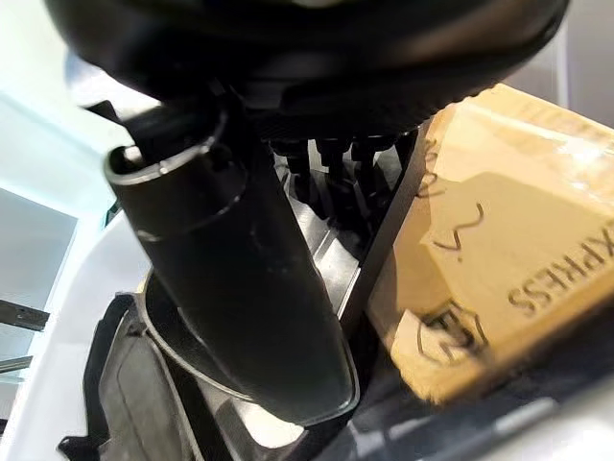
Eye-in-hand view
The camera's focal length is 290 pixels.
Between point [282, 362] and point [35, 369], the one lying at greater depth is point [35, 369].
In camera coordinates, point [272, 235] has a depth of 6.1 cm.
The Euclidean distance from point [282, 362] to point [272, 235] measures 3.9 cm.
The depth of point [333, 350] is 8.5 cm.
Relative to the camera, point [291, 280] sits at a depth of 6.8 cm.
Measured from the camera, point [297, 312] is 7.3 cm away.
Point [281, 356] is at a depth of 7.8 cm.
